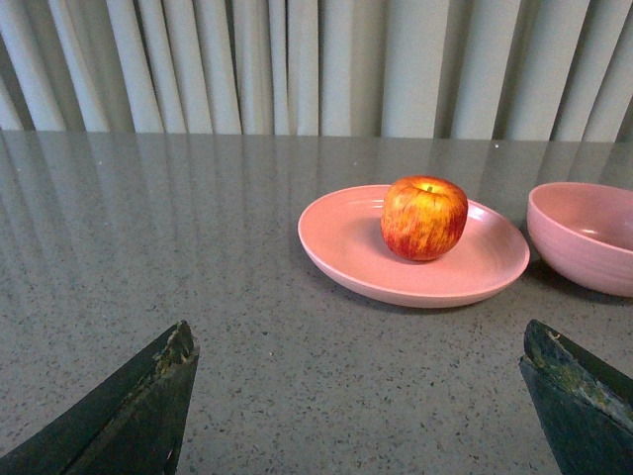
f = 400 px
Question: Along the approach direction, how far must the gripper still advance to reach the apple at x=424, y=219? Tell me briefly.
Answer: Roughly 19.1 centimeters.

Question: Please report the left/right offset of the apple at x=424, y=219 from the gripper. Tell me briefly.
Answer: About 7.4 centimeters right.

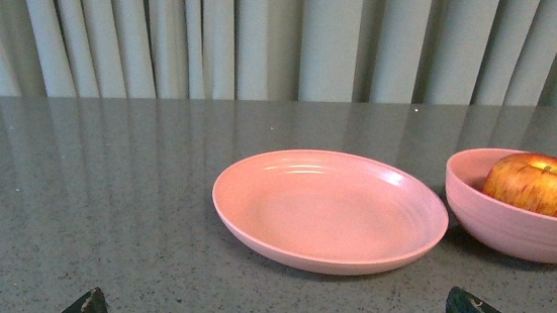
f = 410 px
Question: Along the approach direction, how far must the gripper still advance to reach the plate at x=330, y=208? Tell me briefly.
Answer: Roughly 24.3 centimeters.

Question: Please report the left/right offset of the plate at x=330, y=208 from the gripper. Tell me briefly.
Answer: About 8.0 centimeters right.

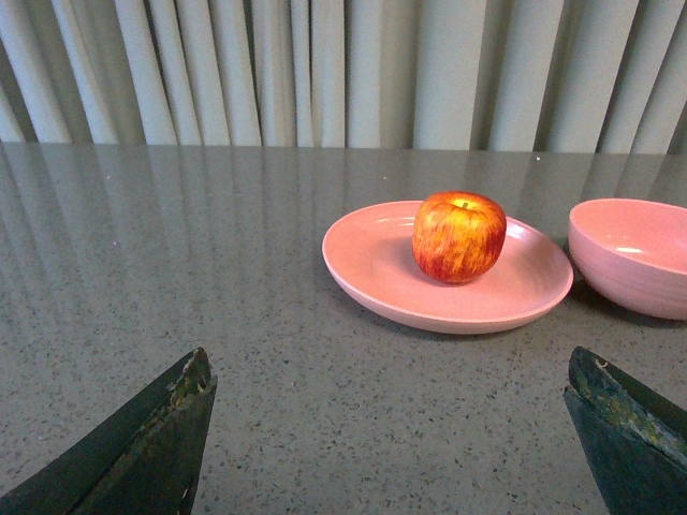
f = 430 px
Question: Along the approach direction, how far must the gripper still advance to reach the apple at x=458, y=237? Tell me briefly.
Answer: Roughly 19.1 centimeters.

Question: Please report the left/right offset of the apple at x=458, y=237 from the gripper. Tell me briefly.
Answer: About 7.2 centimeters right.

